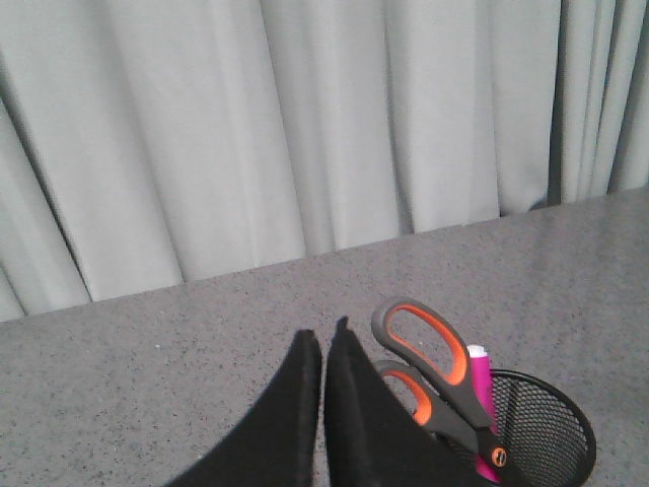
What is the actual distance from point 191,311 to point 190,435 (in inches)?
6.70

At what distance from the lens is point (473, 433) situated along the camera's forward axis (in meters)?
0.292

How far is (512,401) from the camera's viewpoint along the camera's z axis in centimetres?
33.5

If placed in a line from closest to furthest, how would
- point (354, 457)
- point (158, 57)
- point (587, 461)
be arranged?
point (354, 457) → point (587, 461) → point (158, 57)

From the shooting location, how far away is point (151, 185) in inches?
22.36

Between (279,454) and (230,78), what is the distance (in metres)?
0.488

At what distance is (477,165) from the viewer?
66.3 cm

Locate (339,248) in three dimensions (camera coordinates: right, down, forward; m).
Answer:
(0.019, 0.033, 0.672)

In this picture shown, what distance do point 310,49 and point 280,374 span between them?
1.677 ft

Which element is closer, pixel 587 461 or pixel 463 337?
pixel 587 461

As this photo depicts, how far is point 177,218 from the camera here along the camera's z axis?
2.017 ft

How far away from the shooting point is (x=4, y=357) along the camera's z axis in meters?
0.518

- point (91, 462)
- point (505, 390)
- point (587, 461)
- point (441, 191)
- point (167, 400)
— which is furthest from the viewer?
point (441, 191)

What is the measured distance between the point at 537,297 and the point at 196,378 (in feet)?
1.211

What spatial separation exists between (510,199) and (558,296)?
0.780 feet

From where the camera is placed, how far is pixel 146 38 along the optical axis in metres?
0.522

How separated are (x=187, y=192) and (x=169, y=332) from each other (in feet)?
0.551

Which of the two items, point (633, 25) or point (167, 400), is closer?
point (167, 400)

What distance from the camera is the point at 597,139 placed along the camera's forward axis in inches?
29.29

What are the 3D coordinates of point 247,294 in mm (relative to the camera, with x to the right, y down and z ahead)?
(-91, 84, 587)

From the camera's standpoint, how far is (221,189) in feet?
1.962

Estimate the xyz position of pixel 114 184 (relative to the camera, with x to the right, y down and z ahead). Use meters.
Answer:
(-0.225, -0.042, 0.535)

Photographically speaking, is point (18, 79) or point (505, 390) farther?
point (18, 79)
